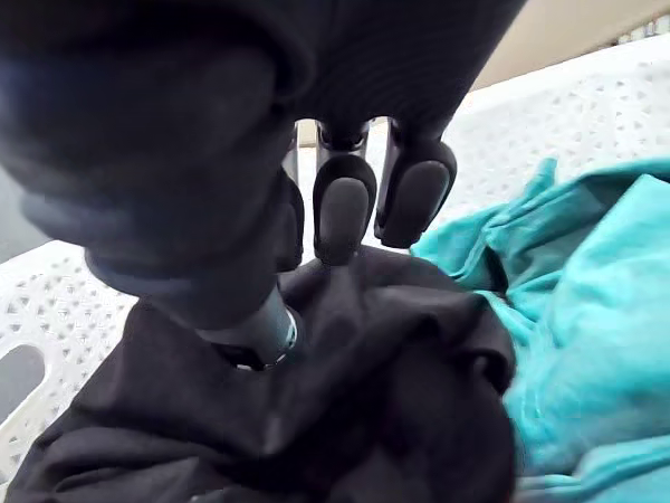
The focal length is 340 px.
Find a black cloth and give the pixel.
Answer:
(309, 425)

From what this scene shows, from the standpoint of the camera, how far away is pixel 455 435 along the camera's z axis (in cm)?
9.7

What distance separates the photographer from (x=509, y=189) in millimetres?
201

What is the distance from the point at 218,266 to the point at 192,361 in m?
0.07

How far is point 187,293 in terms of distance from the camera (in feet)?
0.21

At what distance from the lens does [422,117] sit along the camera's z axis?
7.5 centimetres

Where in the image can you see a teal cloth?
(609, 324)

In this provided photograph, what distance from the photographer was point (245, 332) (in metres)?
0.08

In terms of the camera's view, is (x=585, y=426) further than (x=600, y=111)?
No

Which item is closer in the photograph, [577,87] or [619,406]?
[619,406]

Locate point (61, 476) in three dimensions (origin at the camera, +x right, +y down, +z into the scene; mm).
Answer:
(-88, 72, 100)

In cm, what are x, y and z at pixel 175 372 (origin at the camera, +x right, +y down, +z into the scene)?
(-5.3, 4.0, 10.8)

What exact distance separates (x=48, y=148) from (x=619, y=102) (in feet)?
0.75

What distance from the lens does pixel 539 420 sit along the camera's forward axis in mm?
99

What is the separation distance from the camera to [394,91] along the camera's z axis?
6.6cm

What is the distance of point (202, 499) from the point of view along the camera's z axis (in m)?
0.08

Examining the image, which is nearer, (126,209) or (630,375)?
(126,209)

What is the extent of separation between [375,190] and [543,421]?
8.3 centimetres

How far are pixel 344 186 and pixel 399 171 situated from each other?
0.048 ft
